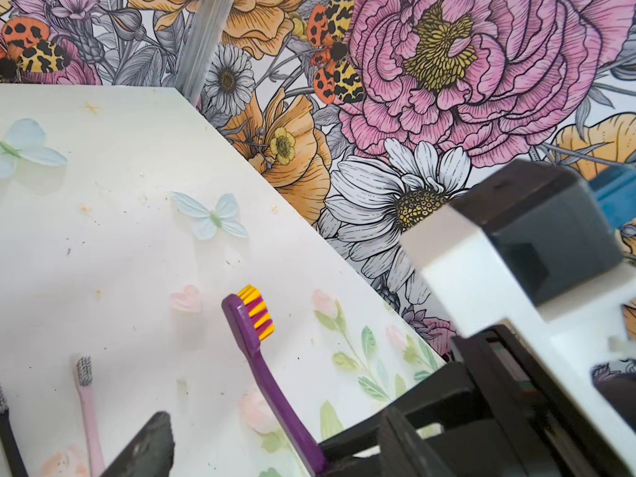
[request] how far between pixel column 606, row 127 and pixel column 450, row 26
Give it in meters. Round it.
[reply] About 0.22 meters.
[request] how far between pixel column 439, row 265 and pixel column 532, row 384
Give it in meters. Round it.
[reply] About 0.08 meters.
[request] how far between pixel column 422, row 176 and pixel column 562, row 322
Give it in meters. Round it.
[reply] About 0.47 meters.
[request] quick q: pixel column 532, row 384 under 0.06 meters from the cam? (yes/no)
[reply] No.
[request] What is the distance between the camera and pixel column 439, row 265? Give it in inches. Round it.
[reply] About 4 inches.
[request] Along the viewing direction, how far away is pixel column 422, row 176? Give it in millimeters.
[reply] About 544 millimeters.
